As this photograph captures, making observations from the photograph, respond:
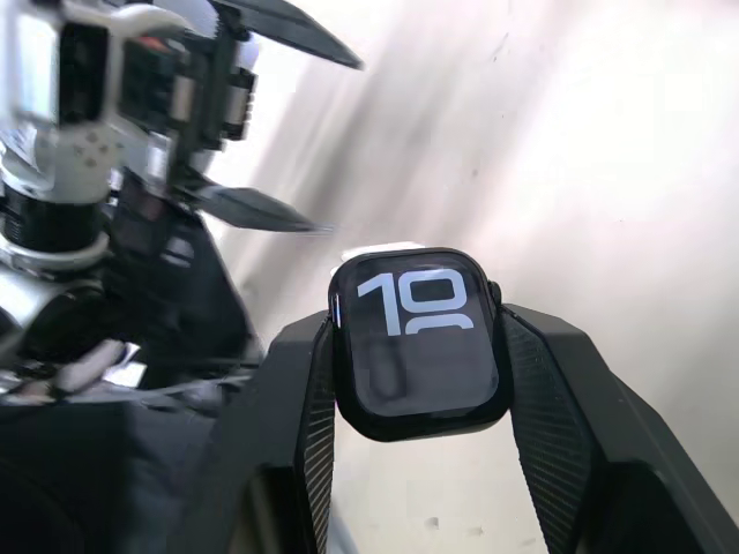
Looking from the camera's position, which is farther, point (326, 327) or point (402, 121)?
point (402, 121)

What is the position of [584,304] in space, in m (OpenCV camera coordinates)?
(0.070, 0.010, 0.147)

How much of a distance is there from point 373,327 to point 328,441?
24mm

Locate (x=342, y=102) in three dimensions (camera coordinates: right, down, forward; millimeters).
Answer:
(-21, -136, 359)

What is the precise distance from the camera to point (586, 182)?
0.16 m

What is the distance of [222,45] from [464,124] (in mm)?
121

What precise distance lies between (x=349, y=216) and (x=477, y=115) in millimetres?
101

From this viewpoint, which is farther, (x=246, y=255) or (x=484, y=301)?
(x=246, y=255)

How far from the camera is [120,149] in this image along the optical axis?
0.23 metres

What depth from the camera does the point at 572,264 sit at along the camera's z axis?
15.6cm

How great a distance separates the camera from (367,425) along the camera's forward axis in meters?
0.08

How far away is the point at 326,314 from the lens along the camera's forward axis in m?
0.10

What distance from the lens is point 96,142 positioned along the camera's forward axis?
0.22 m

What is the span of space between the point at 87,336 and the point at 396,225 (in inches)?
9.10

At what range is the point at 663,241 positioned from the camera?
13.6 cm

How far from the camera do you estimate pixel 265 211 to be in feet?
0.75

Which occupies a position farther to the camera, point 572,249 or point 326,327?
point 572,249

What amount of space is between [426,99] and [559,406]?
0.770ft

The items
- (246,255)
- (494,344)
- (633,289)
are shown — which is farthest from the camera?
(246,255)

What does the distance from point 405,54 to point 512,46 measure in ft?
0.33

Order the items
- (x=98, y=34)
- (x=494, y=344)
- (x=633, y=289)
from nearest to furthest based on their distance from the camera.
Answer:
(x=494, y=344)
(x=633, y=289)
(x=98, y=34)

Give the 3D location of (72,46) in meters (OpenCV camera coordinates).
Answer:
(-0.117, -0.089, 0.177)

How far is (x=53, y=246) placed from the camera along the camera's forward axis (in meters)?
0.27
